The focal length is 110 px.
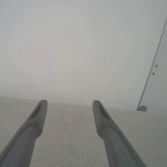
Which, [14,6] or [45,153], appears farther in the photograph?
[14,6]

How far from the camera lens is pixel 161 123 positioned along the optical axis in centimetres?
35.6

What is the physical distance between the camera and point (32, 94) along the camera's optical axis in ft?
1.83

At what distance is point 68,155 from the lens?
22.7 centimetres

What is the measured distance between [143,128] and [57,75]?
36.8 cm

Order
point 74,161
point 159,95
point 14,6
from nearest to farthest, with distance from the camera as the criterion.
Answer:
point 74,161 < point 14,6 < point 159,95

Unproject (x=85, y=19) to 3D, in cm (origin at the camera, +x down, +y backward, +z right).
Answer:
(-23.3, -41.8, 0.6)

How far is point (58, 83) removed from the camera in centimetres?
52.7

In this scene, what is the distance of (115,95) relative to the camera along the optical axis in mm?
536

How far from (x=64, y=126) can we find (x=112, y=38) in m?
0.35

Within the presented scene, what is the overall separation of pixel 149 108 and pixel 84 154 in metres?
0.48

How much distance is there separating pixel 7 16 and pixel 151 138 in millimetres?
634

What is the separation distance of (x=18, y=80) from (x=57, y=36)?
295mm

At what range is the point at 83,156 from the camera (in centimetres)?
23.1

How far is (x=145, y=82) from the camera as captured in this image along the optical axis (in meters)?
0.51

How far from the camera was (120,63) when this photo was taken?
47.7 centimetres

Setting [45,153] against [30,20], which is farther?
[30,20]

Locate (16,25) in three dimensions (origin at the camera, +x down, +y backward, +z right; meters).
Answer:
(-0.237, -0.434, -0.275)

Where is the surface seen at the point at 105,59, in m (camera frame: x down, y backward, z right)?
(-0.097, -0.472, 0.085)

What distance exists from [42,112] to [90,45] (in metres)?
0.41

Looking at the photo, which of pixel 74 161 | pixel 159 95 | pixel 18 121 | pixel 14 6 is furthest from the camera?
pixel 159 95

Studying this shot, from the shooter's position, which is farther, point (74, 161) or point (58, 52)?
point (58, 52)

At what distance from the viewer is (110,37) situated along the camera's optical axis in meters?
0.44
